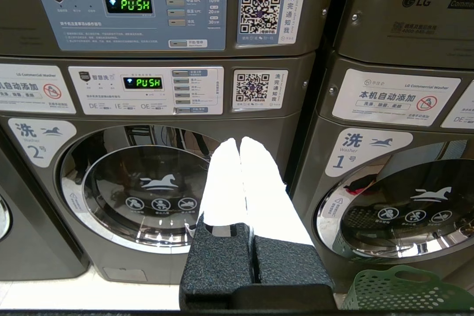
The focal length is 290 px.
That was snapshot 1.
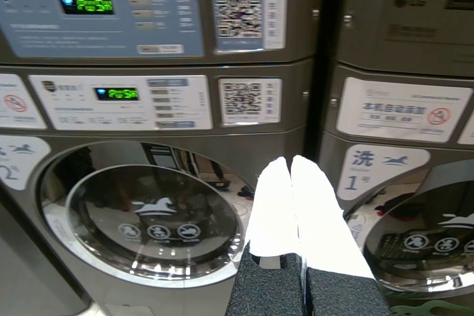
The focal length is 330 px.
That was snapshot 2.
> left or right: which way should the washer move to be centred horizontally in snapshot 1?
Left.
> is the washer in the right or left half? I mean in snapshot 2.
Left.
